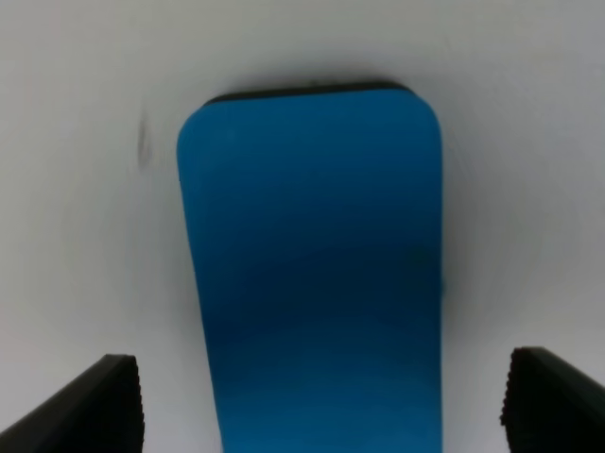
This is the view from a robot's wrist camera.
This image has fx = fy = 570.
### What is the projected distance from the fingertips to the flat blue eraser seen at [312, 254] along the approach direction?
10 millimetres.

